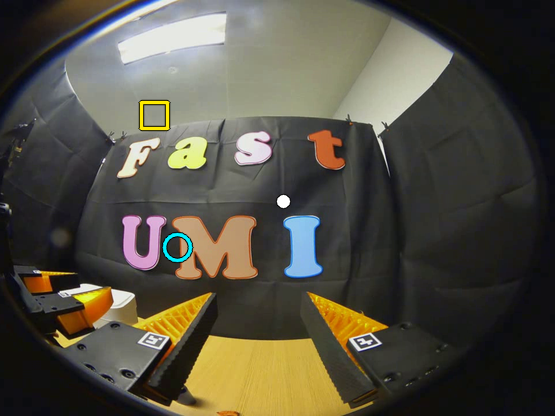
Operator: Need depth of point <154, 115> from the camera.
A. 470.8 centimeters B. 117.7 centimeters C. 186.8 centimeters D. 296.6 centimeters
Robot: C. 186.8 centimeters
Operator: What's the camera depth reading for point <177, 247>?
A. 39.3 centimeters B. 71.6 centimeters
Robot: B. 71.6 centimeters
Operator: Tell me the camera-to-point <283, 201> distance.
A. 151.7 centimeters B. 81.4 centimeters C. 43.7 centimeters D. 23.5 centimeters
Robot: B. 81.4 centimeters
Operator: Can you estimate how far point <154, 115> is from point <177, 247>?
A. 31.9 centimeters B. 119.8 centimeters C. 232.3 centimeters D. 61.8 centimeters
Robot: C. 232.3 centimeters
